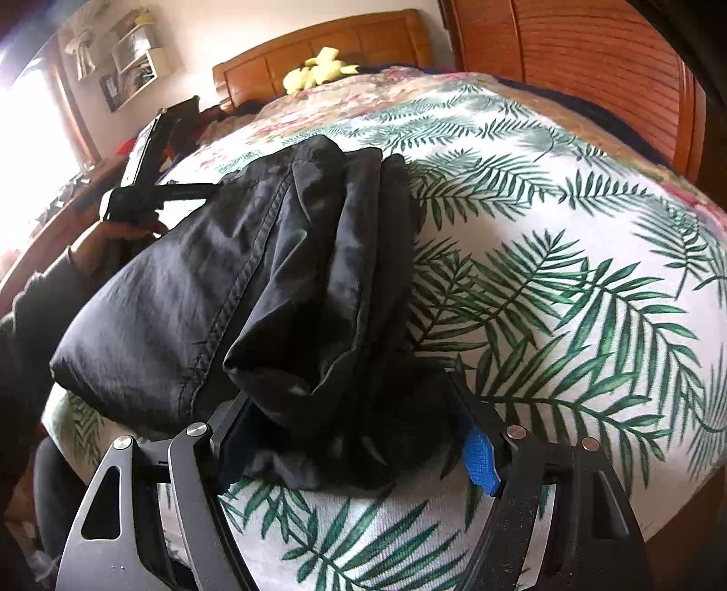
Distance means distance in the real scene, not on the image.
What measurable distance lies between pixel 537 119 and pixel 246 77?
193.3 centimetres

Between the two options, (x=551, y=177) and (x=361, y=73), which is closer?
(x=551, y=177)

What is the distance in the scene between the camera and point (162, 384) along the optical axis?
10.8 centimetres

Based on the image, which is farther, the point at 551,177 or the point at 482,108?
the point at 482,108

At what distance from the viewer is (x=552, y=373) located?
0.101 metres

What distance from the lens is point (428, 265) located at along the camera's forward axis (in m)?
0.185

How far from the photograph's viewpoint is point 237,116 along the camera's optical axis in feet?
4.384

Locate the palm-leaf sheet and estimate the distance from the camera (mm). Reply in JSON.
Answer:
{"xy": [568, 295], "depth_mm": 123}

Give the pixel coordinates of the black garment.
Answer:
(255, 291)

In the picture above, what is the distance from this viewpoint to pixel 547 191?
0.187 m

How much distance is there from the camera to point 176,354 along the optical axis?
11.4 cm

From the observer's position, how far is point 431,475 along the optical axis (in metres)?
0.091

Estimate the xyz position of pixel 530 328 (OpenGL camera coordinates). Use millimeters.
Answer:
(90, -14, -123)

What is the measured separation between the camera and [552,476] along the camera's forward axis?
0.055m

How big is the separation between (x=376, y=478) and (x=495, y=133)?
40.1cm

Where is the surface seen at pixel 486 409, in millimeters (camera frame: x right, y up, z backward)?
(45, -37, -83)

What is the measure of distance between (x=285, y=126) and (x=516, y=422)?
1.026 meters

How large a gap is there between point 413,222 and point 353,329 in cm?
16.1

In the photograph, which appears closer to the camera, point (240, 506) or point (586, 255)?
point (240, 506)
